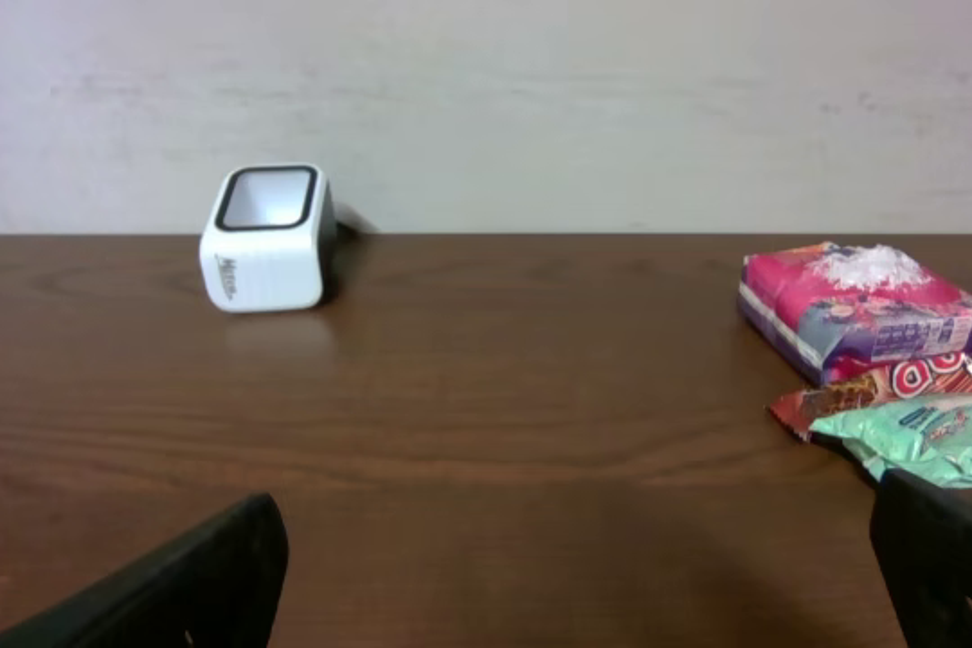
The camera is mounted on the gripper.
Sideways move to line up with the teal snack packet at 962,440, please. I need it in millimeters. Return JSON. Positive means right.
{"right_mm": 211}
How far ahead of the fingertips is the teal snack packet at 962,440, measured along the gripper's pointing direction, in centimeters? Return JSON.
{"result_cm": 18.4}
